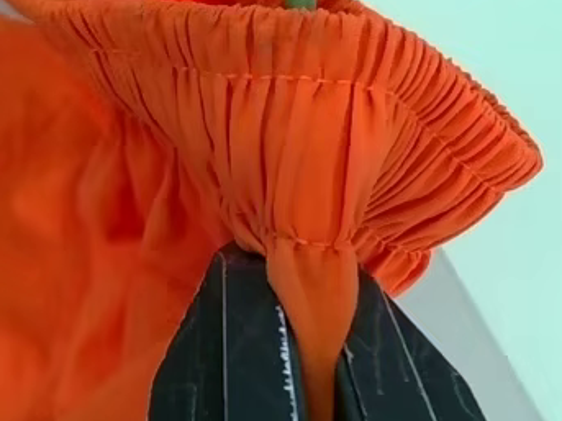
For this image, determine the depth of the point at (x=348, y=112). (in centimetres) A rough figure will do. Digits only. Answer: 7
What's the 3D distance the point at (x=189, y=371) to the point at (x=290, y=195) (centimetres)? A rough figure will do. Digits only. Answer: 2
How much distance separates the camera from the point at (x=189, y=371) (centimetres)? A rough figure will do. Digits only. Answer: 6
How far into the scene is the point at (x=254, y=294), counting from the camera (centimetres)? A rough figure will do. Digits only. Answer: 7
